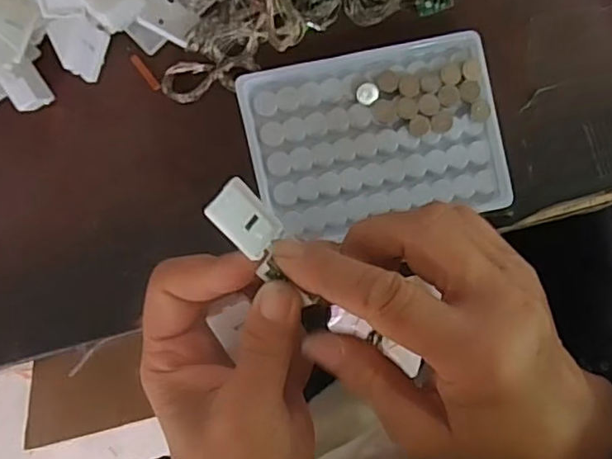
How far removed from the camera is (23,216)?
0.323 meters

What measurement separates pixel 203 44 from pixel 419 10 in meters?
0.117

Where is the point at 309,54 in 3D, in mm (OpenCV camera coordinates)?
(3, -95, 323)

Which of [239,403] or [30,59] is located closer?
[239,403]

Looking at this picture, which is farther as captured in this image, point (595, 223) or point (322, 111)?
point (595, 223)

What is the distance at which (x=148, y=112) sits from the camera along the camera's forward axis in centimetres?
32.4

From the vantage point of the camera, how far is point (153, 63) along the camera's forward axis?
0.321m

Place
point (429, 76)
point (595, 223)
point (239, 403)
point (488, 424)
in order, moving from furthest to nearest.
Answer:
point (595, 223) → point (429, 76) → point (239, 403) → point (488, 424)

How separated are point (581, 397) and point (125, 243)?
0.786ft

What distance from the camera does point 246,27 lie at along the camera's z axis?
0.316 metres

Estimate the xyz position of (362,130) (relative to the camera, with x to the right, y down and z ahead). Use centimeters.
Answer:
(3.1, -5.1, 30.7)

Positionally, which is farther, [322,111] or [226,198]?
[322,111]

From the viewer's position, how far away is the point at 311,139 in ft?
1.010

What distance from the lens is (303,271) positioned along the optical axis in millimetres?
211

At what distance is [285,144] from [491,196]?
0.113 meters

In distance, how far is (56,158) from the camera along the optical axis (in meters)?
0.322

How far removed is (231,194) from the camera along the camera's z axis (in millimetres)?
219

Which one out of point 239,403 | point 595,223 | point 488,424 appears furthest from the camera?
point 595,223

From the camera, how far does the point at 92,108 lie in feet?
1.064

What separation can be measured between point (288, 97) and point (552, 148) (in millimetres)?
148

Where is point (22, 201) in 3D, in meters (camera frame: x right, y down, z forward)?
(-0.150, -0.014, 0.323)

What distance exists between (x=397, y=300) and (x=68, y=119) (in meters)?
0.218

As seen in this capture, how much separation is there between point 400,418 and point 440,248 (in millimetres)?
67
